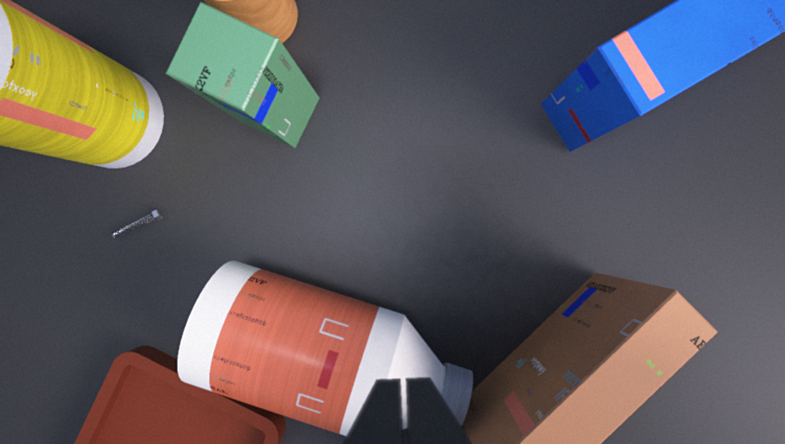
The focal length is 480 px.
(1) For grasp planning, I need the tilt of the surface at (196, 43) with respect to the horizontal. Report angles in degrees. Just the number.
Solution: 0
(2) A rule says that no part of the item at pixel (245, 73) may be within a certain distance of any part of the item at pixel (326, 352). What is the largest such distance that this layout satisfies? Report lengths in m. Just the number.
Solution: 0.066
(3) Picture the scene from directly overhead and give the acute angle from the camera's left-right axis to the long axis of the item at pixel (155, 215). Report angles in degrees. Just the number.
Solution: 26
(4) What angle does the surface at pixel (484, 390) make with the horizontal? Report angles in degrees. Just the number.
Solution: 90
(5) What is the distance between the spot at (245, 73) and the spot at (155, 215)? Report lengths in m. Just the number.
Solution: 0.122
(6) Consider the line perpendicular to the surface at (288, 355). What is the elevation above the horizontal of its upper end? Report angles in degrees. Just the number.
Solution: 82
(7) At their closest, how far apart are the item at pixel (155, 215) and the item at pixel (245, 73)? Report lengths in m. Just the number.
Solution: 0.067
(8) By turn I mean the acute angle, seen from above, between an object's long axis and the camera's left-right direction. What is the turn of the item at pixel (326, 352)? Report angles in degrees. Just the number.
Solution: 17
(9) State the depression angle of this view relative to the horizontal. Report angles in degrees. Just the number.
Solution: 87
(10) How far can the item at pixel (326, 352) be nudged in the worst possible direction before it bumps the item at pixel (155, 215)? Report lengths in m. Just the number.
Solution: 0.057
